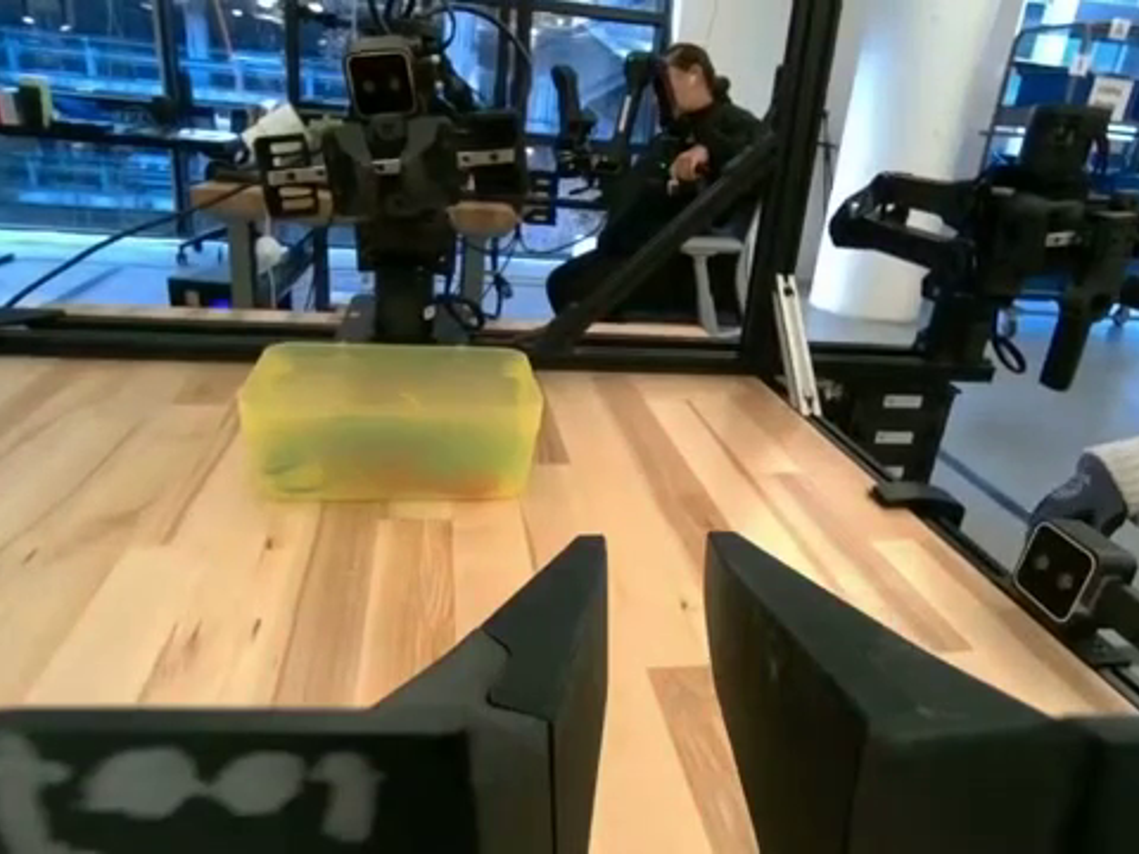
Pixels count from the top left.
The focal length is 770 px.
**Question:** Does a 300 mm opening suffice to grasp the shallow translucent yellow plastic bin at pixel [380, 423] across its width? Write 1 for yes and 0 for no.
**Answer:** 1

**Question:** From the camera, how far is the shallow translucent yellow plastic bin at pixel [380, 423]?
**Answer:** 468 mm.

